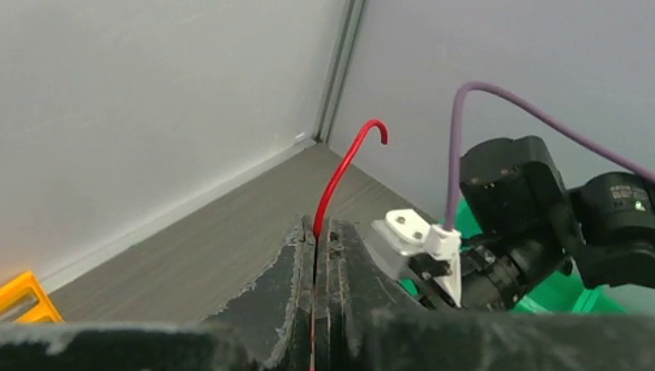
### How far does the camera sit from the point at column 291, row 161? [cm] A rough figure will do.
approximately 109 cm

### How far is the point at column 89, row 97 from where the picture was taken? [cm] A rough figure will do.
approximately 67 cm

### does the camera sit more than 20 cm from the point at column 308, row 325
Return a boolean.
false

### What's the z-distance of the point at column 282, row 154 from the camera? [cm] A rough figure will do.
approximately 110 cm

